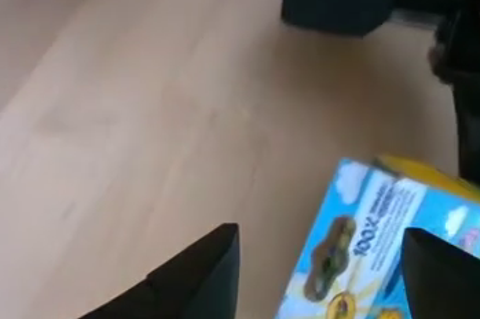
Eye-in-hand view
Query: How far across, left or right, is the blue-faced crayon box at pixel (370, 264) from the jaws?
A: right: 2.4 cm B: left: 2.4 cm
Result: A
Query: To aim the TCP right at the blue-faced crayon box at pixel (370, 264), is that up or down in the image?
A: down B: up
Result: A
Query: What is the remaining forward travel for the fingers to reach the blue-faced crayon box at pixel (370, 264)?
A: 8.0 cm B: 2.5 cm C: 4.5 cm D: 1.4 cm
Result: C
